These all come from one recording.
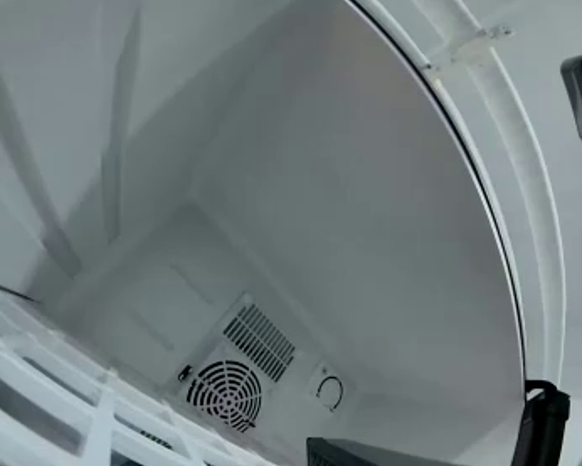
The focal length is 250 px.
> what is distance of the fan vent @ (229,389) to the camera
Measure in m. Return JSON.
{"result_m": 0.199}
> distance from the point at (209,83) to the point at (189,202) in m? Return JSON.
{"result_m": 0.149}
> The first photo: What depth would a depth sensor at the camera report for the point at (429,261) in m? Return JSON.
{"result_m": 0.173}
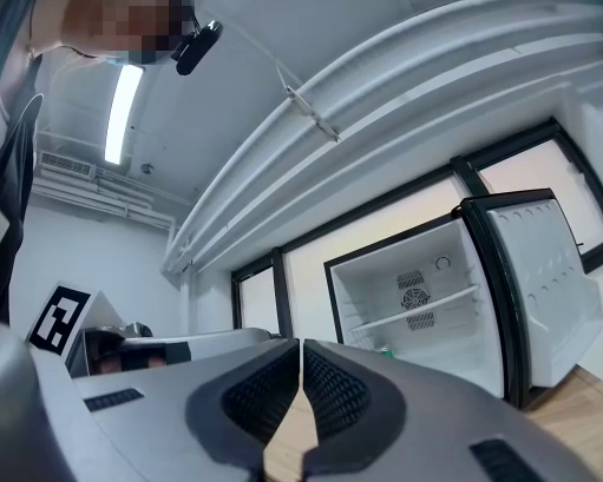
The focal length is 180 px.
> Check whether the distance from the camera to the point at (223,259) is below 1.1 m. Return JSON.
{"result": false}
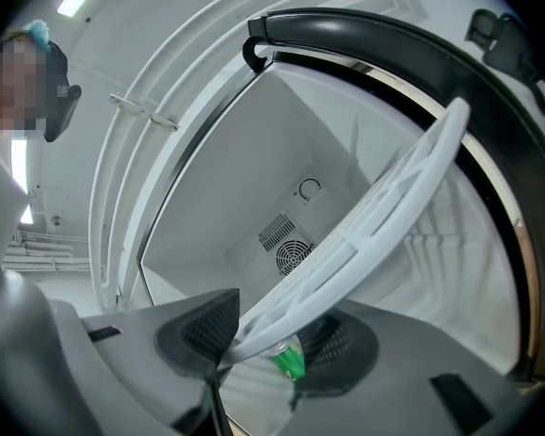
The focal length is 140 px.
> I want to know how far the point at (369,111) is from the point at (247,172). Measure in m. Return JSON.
{"result_m": 0.172}
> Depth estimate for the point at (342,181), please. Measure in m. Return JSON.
{"result_m": 0.236}
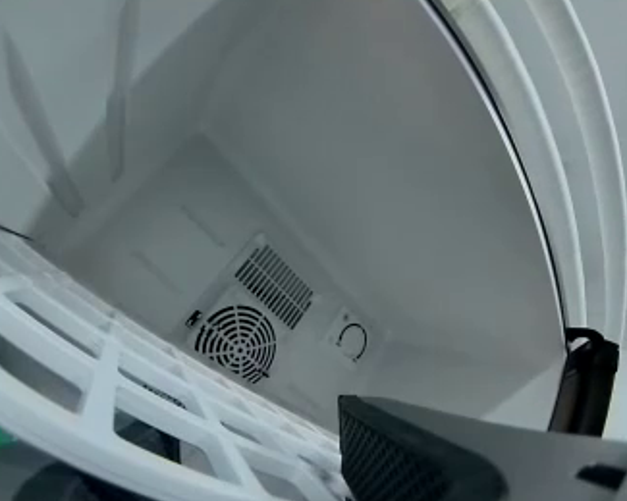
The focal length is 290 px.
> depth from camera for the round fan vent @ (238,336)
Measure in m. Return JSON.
{"result_m": 0.246}
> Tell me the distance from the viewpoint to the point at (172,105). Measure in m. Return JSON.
{"result_m": 0.152}
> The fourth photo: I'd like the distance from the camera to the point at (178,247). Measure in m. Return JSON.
{"result_m": 0.230}
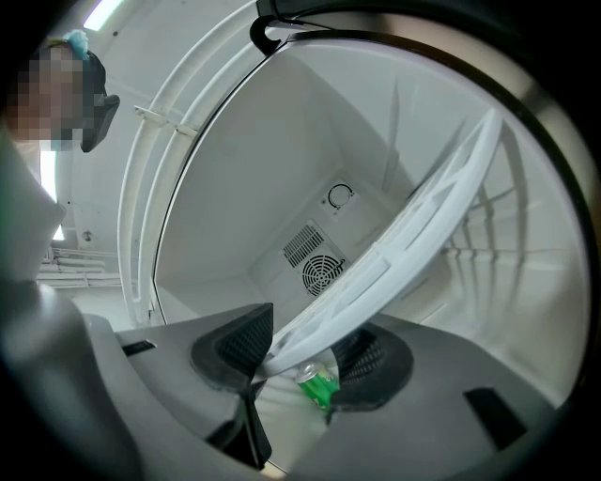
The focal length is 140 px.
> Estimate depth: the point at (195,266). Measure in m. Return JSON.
{"result_m": 0.211}
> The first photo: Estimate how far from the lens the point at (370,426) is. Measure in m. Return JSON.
{"result_m": 0.253}
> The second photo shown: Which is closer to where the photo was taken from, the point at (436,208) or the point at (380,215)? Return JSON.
{"result": "point at (436,208)"}
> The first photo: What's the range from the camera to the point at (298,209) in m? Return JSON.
{"result_m": 0.203}
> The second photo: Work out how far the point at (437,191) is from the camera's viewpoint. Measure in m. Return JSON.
{"result_m": 0.983}
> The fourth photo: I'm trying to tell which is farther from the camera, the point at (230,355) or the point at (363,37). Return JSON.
{"result": "point at (230,355)"}
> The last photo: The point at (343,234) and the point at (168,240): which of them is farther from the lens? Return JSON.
{"result": "point at (343,234)"}
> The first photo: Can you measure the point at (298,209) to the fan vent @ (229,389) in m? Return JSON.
{"result_m": 0.173}
